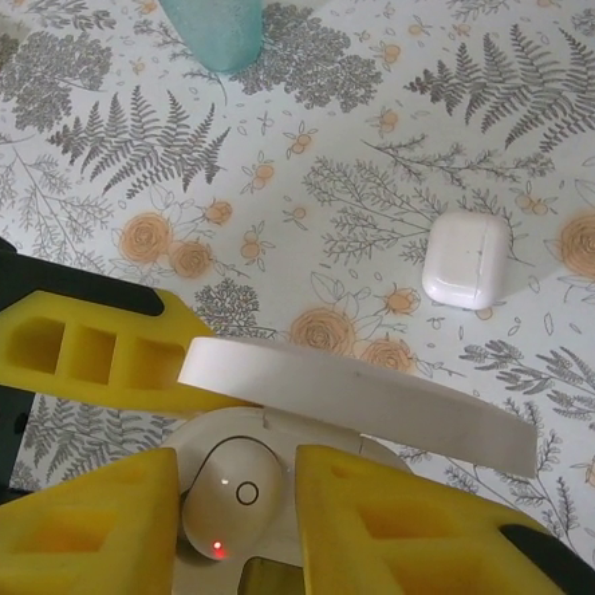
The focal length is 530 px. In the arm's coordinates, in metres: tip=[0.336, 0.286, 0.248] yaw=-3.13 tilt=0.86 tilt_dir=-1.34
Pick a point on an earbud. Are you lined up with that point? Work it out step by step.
Earbud: pixel (233, 496)
Going straight down, the gripper lands at: (237, 472)
Gap right in the picture ≈ 0.000 m
Gap up in the picture ≈ -0.004 m
Picture right, in the arm's axes = (cos(yaw), sin(yaw)) = (cos(-3.13), sin(-3.13)) = (-1.000, -0.012)
Picture up, in the arm's axes = (-sin(yaw), cos(yaw)) = (0.012, -1.000)
Move = gap right * picture right + gap up * picture up = 0.000 * (-1.000, -0.012) + (-0.004) * (0.012, -1.000) = (0.000, 0.004) m
Goal = tip + move = (0.336, 0.286) + (0.000, 0.004) = (0.336, 0.290) m
Distance to move = sqrt(0.000^2 + 0.004^2) = 0.004 m
Lined up (within 0.02 m)? 0.004 < 0.02, so yes
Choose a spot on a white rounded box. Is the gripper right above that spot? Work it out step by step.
White rounded box: pixel (464, 257)
Going straight down, the gripper lands at: (237, 472)
Gap right in the picture ≈ 0.089 m
Gap up in the picture ≈ 0.121 m
Picture right, in the arm's axes = (cos(yaw), sin(yaw)) = (cos(-3.13), sin(-3.13)) = (-1.000, -0.012)
Picture up, in the arm's axes = (-sin(yaw), cos(yaw)) = (0.012, -1.000)
Move = gap right * picture right + gap up * picture up = 0.089 * (-1.000, -0.012) + 0.121 * (0.012, -1.000) = (-0.088, -0.122) m
Goal = tip + move = (0.336, 0.286) + (-0.088, -0.122) = (0.248, 0.164) m
Distance to move = sqrt((-0.088)^2 + (-0.122)^2) = 0.150 m
Lined up (within 0.02 m)? 0.150 >= 0.02, so no
